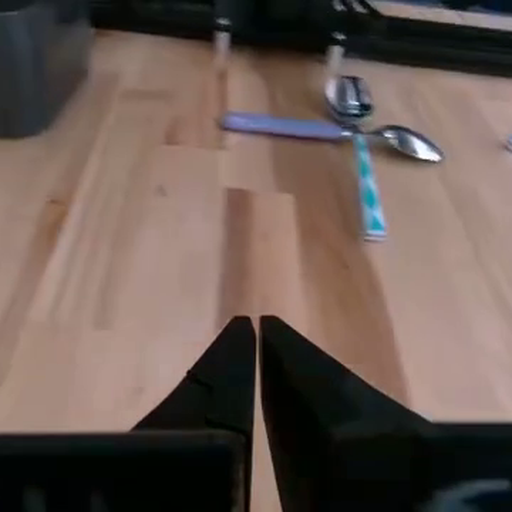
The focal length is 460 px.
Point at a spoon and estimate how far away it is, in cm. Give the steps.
Pixel: (408, 141)
Edge pixels: (225, 114), (437, 147)
Size in the image = sqrt((437 - 225)**2 + (147 - 114)**2) = 215 px
Real size ~ 15.9 cm
Depth = focal length * real size / size in the image = 460 * 15.9 / 215 = 34.0 cm
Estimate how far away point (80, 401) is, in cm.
18.9
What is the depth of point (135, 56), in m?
0.407
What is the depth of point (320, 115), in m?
0.367
